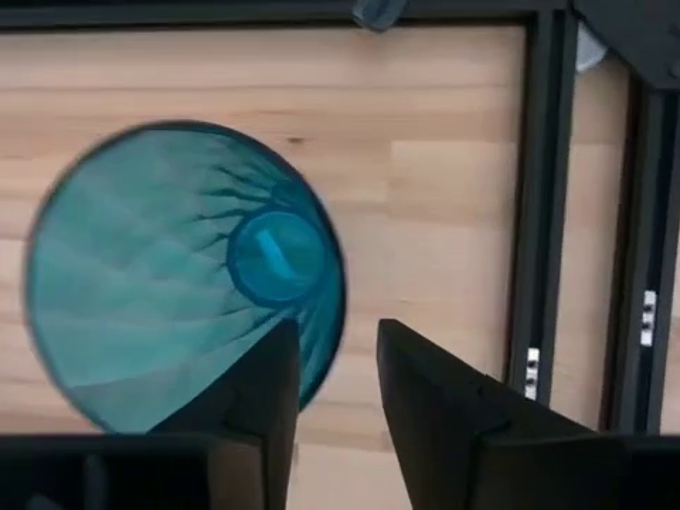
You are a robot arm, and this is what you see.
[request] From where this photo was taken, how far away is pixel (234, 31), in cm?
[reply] 27.6 cm
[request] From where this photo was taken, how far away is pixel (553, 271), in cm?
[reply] 26.1 cm
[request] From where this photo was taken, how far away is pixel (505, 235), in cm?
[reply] 27.3 cm
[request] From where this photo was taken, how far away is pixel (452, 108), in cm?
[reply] 27.2 cm
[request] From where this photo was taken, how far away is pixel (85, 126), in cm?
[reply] 28.3 cm
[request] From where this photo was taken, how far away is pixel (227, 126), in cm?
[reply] 27.8 cm
